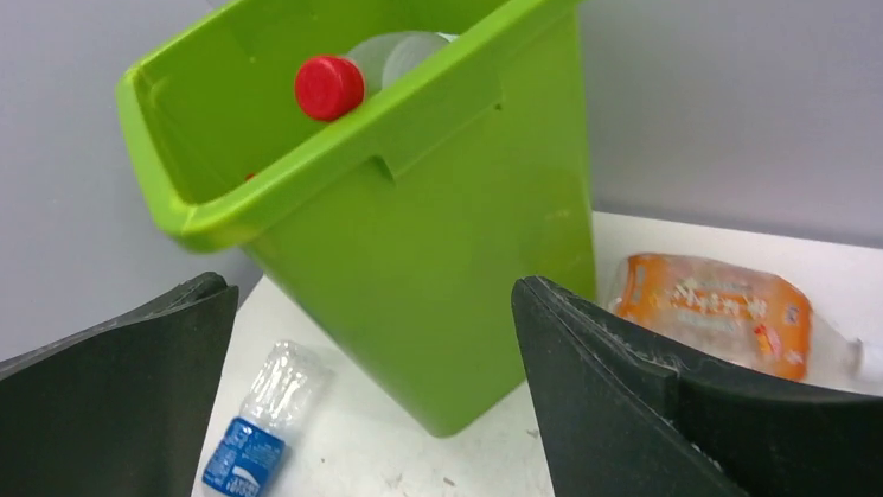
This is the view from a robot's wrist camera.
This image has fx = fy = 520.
When handing tools across in bottom-to-top image order, which of the bottle at x=262, y=432 or the red cap at x=328, y=78 passes over last? Answer: the red cap
Were the photo reflected across its vertical midline, where would the bottle at x=262, y=432 end up, left or right? Answer: right
Which is safer from a crop that removes the bottom part of the photo, the bottle at x=262, y=432 or the red cap at x=328, y=78? Answer: the red cap
